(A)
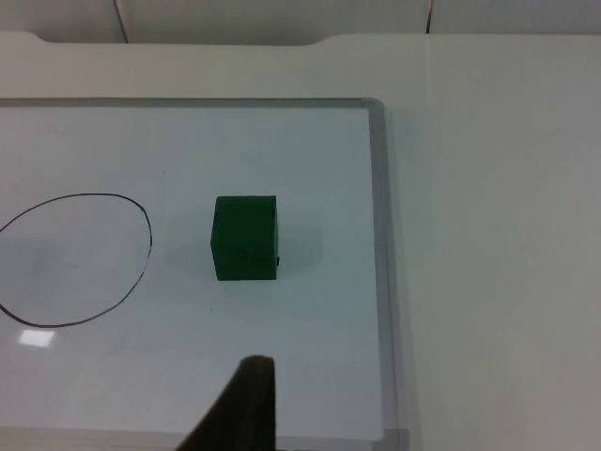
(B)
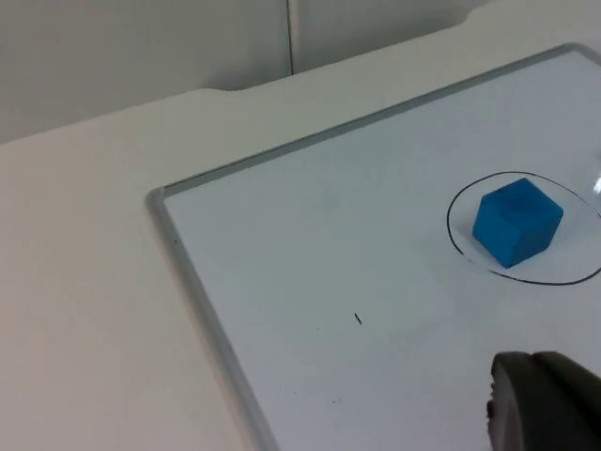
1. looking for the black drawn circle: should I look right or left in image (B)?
right
